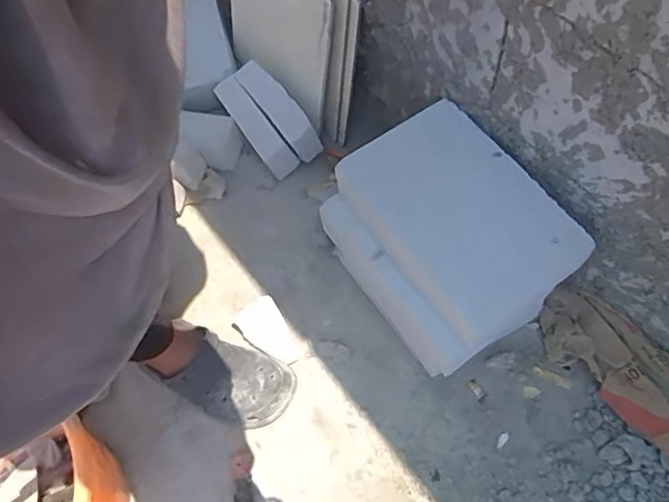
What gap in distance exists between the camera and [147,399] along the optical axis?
0.880 meters

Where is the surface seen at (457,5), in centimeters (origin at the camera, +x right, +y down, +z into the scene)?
(14.7, -29.1, 66.5)

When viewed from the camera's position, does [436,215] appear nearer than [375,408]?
Yes

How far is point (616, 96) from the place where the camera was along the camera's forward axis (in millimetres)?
551

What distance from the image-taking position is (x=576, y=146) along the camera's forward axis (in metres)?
0.649

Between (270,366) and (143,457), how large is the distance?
0.751ft

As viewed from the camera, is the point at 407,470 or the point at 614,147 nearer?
the point at 614,147

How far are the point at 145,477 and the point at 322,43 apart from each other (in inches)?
27.44

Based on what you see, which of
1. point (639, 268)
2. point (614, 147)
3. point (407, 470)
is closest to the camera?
point (614, 147)

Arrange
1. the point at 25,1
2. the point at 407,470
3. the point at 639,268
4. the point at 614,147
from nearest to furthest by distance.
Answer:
the point at 25,1, the point at 614,147, the point at 639,268, the point at 407,470

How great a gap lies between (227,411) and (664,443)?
1.930 feet

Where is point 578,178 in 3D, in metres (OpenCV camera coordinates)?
(0.300, -0.089, 0.680)

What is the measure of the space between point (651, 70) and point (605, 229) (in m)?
0.250

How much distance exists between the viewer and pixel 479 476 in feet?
2.543

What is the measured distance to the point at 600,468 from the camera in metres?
0.753

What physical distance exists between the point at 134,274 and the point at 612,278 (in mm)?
681

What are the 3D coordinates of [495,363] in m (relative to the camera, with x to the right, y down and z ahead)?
(0.238, 0.166, 0.819)

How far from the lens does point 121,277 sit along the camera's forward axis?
0.887ft

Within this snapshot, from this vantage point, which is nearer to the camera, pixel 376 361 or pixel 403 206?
pixel 403 206

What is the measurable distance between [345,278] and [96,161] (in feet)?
2.510

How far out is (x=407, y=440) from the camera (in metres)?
0.810

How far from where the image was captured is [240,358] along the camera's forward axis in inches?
32.94

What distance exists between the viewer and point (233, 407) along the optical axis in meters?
0.819
